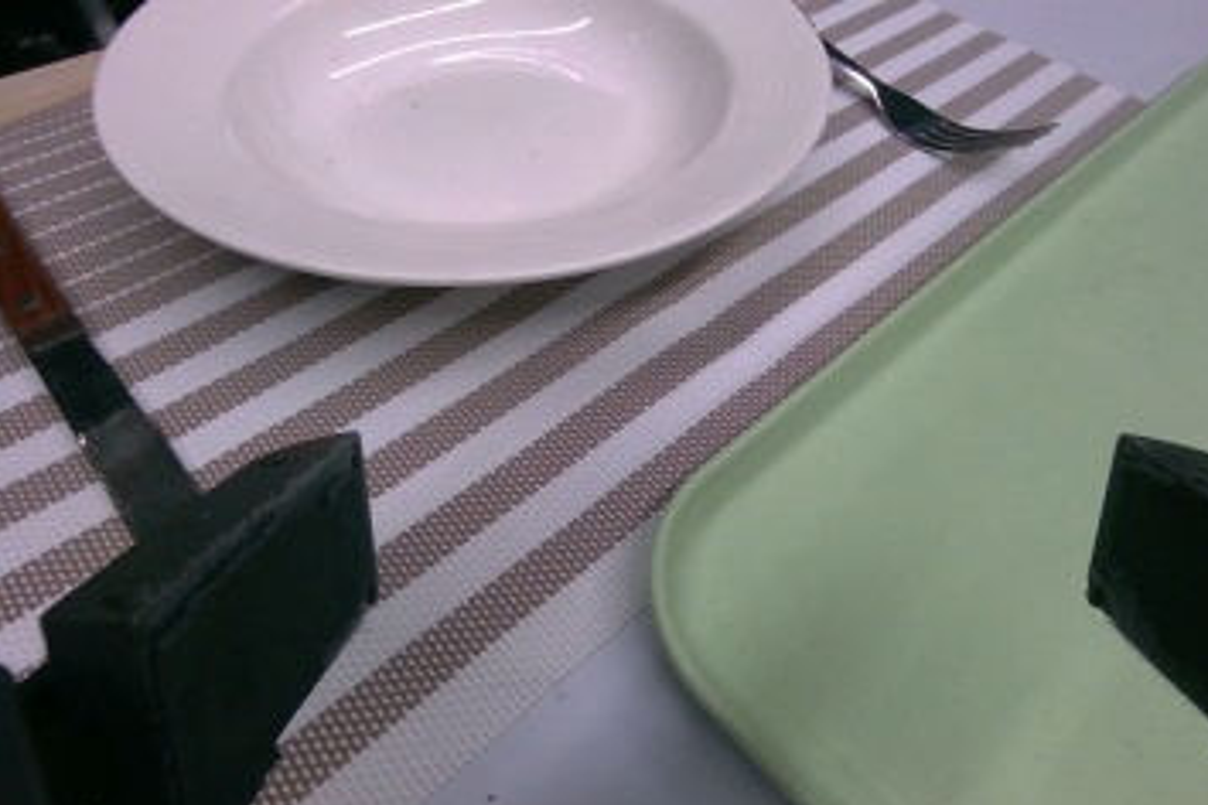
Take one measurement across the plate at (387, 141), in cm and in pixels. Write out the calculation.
True size ≈ 18.1 cm
Opposite edges: (104, 143), (813, 143)
Size in pixels = 813 − 104 = 709 px
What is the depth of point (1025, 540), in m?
0.170
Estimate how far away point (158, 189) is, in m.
0.174
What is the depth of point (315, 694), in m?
0.142
